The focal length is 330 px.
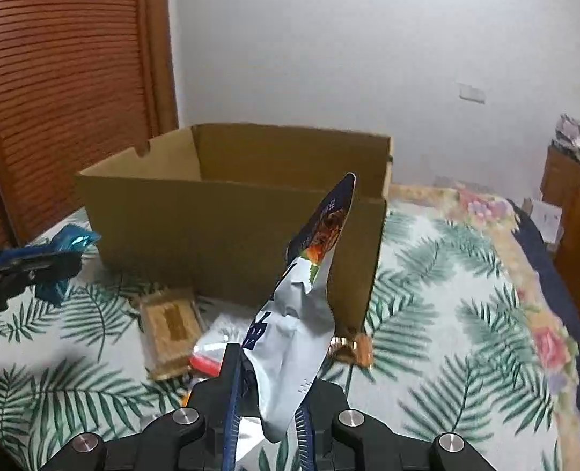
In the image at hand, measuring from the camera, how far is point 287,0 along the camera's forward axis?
1.67 m

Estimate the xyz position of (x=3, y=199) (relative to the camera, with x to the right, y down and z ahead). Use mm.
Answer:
(-745, -122, 623)

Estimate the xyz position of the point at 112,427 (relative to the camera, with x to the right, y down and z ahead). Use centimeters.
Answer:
(-12.6, 13.6, 18.2)

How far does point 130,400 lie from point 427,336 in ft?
0.84

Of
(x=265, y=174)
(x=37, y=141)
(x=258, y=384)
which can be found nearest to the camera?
(x=258, y=384)

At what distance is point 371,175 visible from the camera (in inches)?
17.24

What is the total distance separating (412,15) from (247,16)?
1021mm

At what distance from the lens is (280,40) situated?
5.984ft

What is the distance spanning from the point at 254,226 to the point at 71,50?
0.98 m

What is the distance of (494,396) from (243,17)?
7.410 ft

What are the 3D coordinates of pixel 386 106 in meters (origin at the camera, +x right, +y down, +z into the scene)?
(0.600, -0.800, 1.873)

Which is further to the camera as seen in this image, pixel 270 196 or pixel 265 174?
pixel 265 174

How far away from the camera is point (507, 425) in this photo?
0.18 m

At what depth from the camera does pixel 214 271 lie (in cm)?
29.6

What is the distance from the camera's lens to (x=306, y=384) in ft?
0.31

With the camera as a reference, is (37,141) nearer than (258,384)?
No

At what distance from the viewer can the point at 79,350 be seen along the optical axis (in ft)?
0.79

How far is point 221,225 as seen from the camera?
0.26 meters

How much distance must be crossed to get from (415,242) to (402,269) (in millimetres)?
73

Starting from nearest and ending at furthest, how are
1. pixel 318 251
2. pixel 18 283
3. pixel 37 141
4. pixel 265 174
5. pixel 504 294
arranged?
1. pixel 318 251
2. pixel 18 283
3. pixel 504 294
4. pixel 265 174
5. pixel 37 141

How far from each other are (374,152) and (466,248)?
181mm

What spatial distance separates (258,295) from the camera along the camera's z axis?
29.3 cm

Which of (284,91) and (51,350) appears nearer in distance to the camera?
(51,350)
